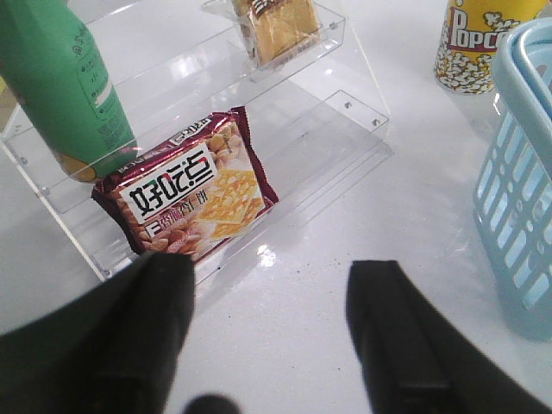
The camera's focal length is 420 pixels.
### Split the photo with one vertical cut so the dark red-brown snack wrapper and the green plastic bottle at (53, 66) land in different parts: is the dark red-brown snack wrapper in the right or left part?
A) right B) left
A)

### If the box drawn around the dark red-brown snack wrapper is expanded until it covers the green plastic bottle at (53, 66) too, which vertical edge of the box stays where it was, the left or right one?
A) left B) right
B)

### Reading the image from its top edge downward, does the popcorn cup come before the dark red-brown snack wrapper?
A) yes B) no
A)

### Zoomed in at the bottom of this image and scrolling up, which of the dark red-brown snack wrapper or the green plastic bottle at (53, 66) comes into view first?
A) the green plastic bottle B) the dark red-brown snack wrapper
B)

